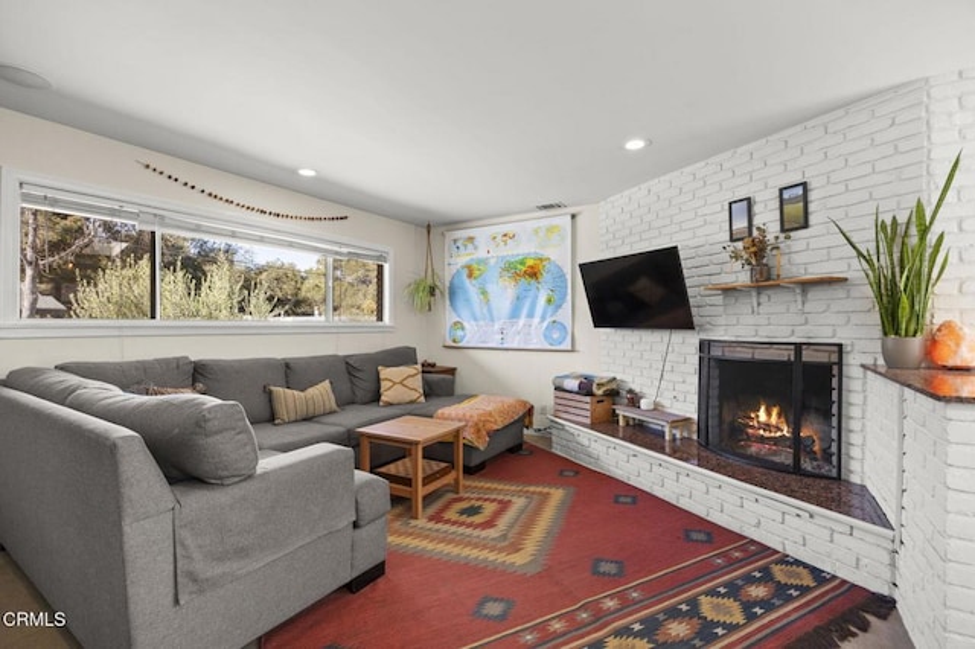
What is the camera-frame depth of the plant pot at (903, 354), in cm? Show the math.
Edges: (881, 352), (925, 352)
Actual size parallel to the image plane ≈ 20.2 cm
Apparent size = 925 - 881 = 44 px
Focal length ≈ 470 px
Distance from the camera = focal length · actual size / apparent size = 470 · 20.2 / 44 = 215.8 cm
